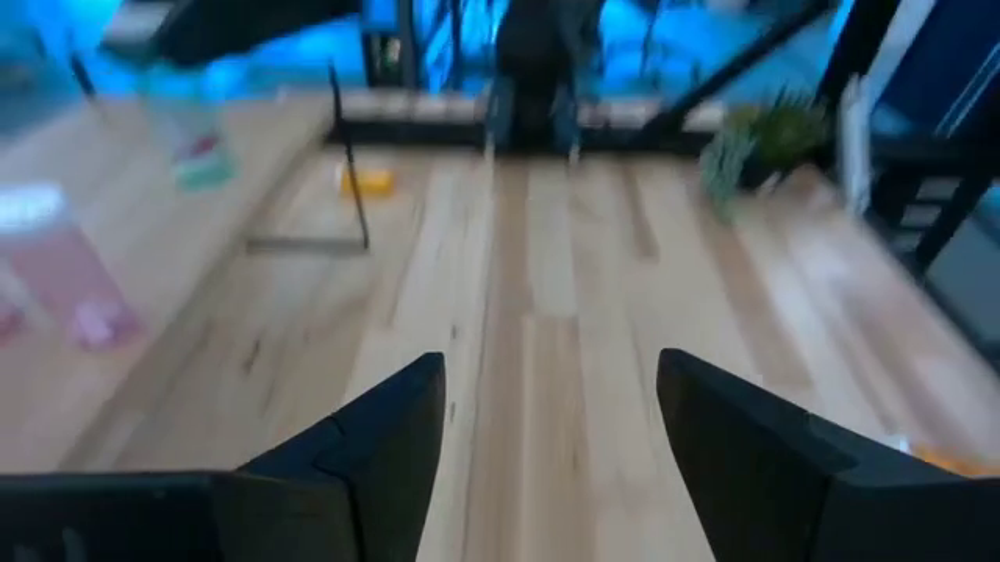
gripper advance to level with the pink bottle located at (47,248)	7.4 centimetres
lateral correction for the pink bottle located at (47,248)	Left
